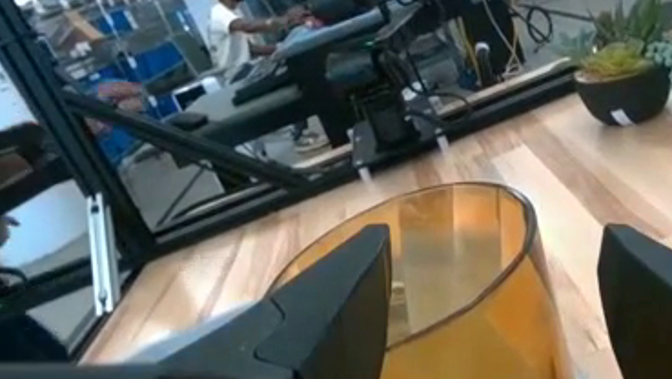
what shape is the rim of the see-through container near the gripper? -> the rim is round, looking like an oval from this angle.
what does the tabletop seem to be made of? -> light wood planks
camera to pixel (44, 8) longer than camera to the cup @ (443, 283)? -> Yes.
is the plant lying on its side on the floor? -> no, it's upright on the table
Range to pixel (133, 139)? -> 888 millimeters.
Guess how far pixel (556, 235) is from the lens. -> 454 millimeters.
